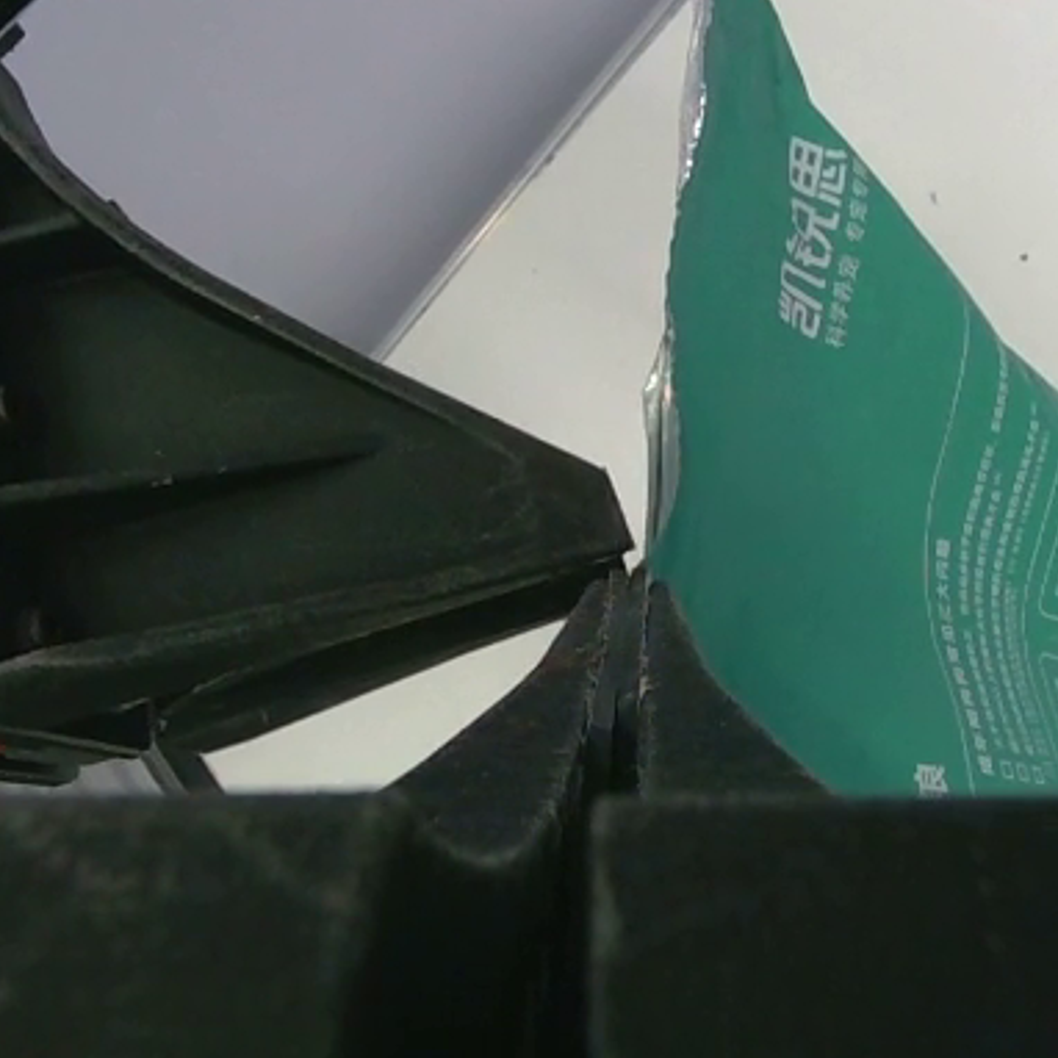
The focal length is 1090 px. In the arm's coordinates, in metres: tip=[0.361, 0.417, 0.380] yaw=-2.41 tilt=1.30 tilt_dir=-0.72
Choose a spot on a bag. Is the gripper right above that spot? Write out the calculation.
Bag: at (948, 480)
Going straight down, the gripper lands at: (994, 810)
Gap right in the picture ≈ 0.036 m (measured parallel to the ground, though from here the point appears left of the landing spot)
Gap up in the picture ≈ 0.037 m
Picture right, in the arm's axes = (cos(yaw), sin(yaw)) = (cos(-2.41), sin(-2.41)) = (-0.744, -0.668)
Picture up, in the arm's axes = (-sin(yaw), cos(yaw)) = (0.668, -0.744)
Move = gap right × picture right + gap up × picture up = 0.036 × (-0.744, -0.668) + 0.037 × (0.668, -0.744) = (-0.002, -0.052) m
Target = tip + move = (0.361, 0.417) + (-0.002, -0.052) = (0.359, 0.365) m
Length of the move = √((-0.002)² + (-0.052)²) = 0.052 m
Lined up (within 0.02 m)? 0.052 ≥ 0.02, so no
